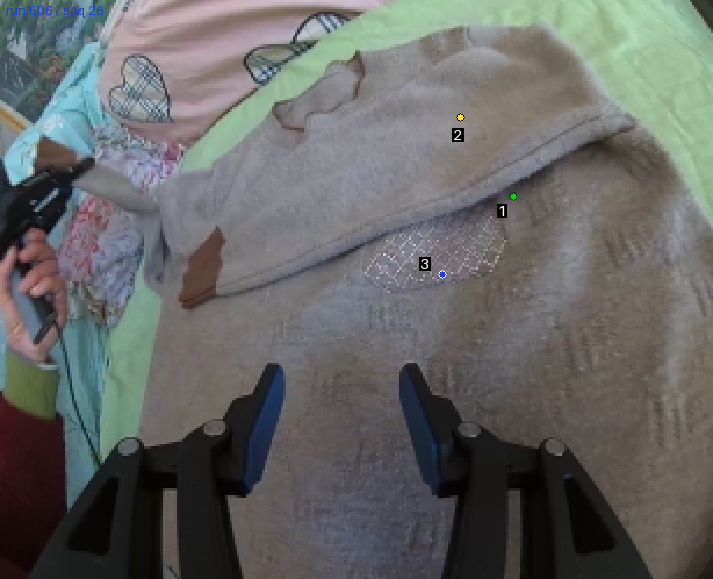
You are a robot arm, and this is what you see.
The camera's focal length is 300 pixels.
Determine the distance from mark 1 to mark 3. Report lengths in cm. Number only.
5.9
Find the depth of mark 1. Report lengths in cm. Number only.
14.2
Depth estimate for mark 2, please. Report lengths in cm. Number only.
18.2
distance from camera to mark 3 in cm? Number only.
15.2
